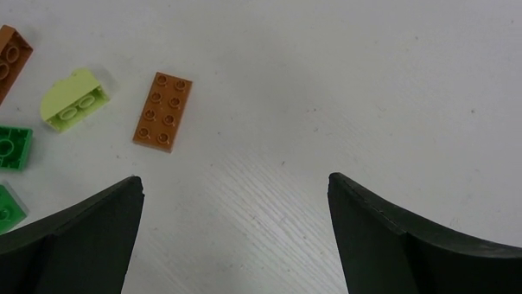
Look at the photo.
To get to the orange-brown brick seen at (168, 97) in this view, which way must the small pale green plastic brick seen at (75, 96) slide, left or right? Right.
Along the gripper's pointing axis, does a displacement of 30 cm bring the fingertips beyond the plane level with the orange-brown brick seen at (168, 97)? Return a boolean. True
